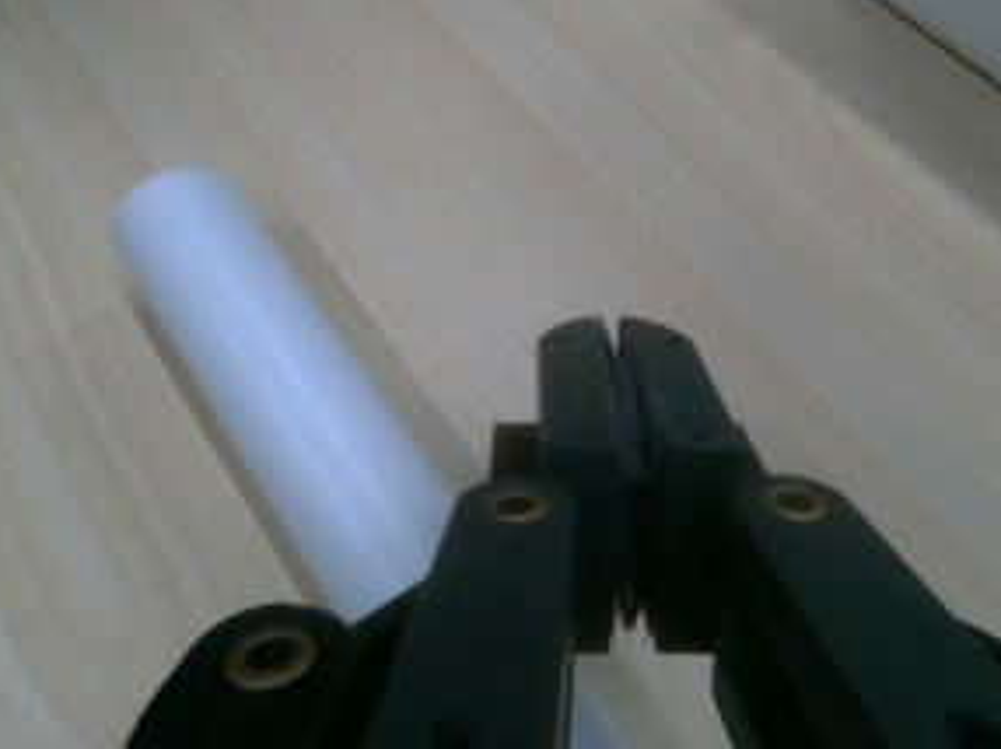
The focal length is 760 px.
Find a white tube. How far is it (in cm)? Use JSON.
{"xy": [351, 484], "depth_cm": 11.7}
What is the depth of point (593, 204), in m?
0.17
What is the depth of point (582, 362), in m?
0.09
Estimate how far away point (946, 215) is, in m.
0.17
